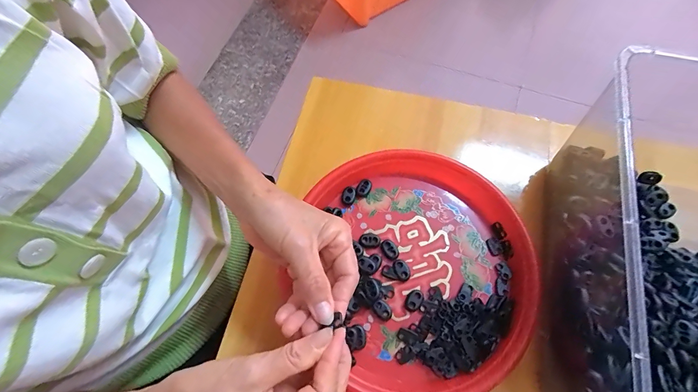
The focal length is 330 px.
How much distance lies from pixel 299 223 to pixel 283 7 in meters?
1.20

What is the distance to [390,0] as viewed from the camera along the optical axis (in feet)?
3.82

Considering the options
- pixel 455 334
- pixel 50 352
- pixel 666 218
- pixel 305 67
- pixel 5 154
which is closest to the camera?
pixel 5 154

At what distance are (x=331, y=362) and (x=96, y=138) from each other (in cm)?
20.6

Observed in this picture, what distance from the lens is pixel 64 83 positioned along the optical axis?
0.19 m

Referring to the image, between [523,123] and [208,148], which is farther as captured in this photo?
[523,123]

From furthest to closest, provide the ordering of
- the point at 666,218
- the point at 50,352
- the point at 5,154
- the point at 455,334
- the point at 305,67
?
the point at 305,67
the point at 666,218
the point at 455,334
the point at 50,352
the point at 5,154

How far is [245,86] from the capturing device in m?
1.06

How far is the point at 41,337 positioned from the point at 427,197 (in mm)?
333

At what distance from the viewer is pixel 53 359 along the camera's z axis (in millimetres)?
215

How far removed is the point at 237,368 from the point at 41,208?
0.15m

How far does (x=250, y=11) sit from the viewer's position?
1.18m

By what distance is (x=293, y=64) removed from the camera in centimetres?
106.2

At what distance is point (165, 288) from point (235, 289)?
8.6cm

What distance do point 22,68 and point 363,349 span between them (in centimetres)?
31.1

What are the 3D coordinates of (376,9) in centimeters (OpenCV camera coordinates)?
(9.8, -67.2, 120.2)

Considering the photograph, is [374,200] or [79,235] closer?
[79,235]

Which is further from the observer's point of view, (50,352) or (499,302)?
(499,302)

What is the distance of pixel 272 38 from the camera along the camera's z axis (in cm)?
113.7

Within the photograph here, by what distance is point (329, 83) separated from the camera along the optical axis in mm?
434

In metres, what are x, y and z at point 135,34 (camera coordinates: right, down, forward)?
(-0.178, -0.135, 0.279)

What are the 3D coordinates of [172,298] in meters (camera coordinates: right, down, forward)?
(-0.171, 0.099, 0.322)

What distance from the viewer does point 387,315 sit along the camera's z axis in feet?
1.05
